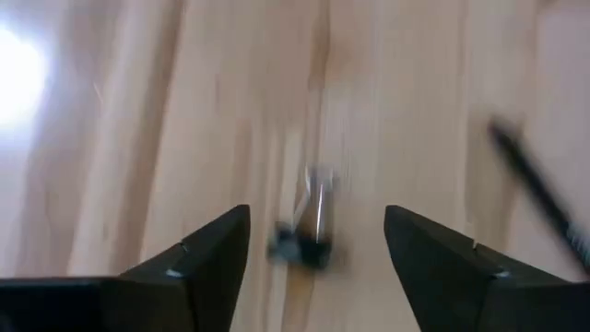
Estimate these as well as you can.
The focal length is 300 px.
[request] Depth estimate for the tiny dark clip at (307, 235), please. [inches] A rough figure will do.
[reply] 7 inches
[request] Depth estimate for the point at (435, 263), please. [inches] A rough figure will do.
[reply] 3 inches
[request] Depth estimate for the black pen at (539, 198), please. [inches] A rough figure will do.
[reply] 7 inches
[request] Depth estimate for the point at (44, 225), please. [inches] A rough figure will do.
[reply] 7 inches
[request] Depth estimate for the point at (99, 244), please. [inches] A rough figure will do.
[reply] 7 inches
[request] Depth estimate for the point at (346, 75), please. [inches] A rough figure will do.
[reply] 7 inches
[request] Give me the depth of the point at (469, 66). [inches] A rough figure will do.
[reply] 7 inches
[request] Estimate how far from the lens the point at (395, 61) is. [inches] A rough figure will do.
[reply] 7 inches
